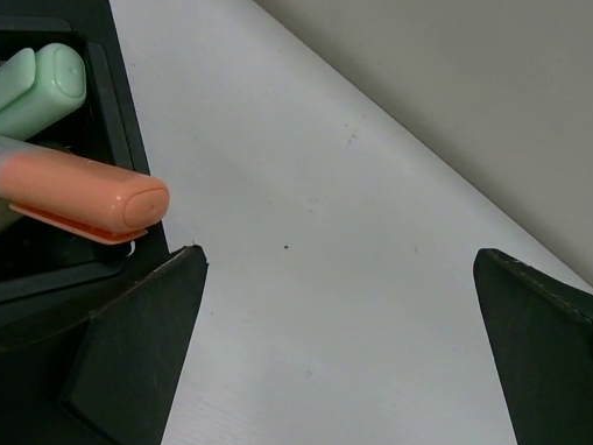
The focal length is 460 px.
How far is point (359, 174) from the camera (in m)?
0.357
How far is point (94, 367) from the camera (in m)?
0.086
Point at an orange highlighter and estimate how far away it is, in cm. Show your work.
Pixel: (100, 202)
Edge pixels: (52, 223), (71, 155)
Span in the image = √((71 - 52)² + (223 - 155)²) = 71 px
Physical span ≈ 2.0 cm
Depth = focal length · physical span / span in the image = 460 · 2.0 / 71 = 13.0 cm
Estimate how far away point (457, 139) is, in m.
0.390
